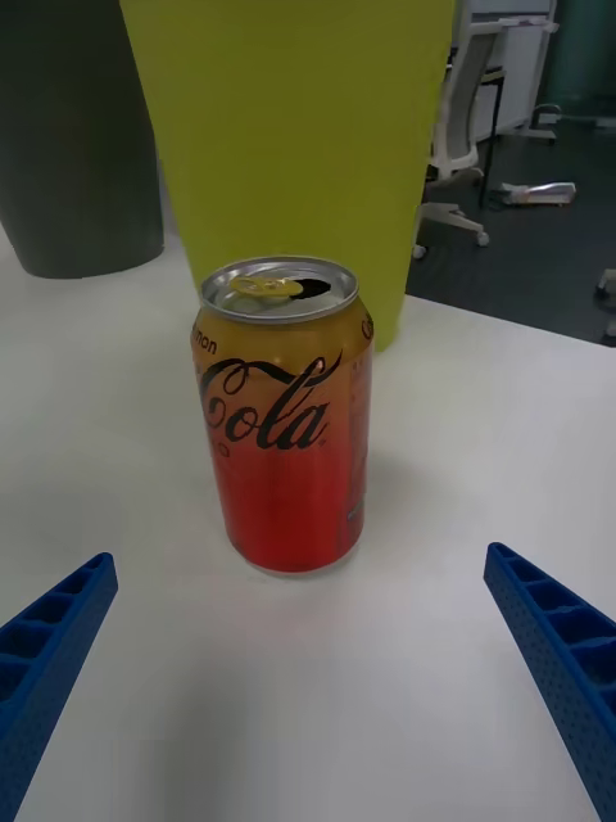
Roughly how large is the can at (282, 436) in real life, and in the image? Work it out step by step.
Physical size ≈ 13.3 cm
Endpoints: (282, 257), (282, 572)
Size in pixels = 572 − 257 = 315 px
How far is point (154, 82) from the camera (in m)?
0.276
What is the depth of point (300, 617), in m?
0.212
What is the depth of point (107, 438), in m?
0.313
